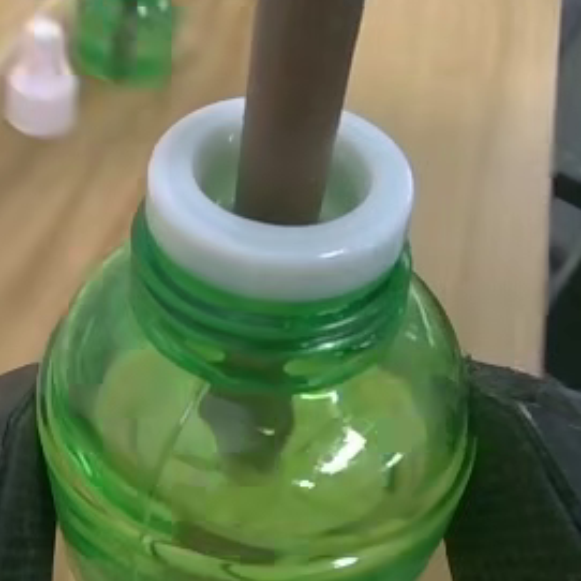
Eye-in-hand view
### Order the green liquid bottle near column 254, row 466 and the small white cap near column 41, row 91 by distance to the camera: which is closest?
the green liquid bottle

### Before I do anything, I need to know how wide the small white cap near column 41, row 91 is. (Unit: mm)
25 mm

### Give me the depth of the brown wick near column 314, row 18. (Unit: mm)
59 mm

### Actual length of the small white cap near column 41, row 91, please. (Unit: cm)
4.6 cm

